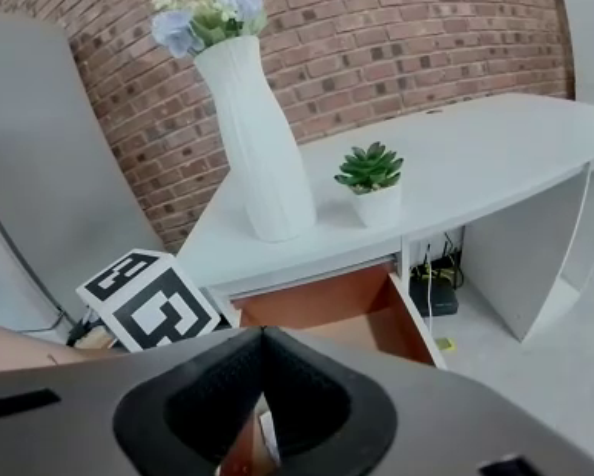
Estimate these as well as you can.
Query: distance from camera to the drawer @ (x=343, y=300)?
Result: around 434 mm
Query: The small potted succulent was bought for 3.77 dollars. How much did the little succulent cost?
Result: The little succulent cost 3.77 dollars.
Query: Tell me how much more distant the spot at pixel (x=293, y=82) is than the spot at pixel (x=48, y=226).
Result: around 282 mm
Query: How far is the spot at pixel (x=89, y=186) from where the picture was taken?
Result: around 542 mm
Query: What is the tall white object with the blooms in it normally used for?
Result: Holding and displaying flowers.
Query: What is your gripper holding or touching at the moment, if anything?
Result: Nothing that I can see.
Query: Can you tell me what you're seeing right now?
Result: I see a white desk against a brick wall, with a tall white vase of flowers and a small potted succulent on top, an open drawer below, and a cube with black-and-white markers to the left.
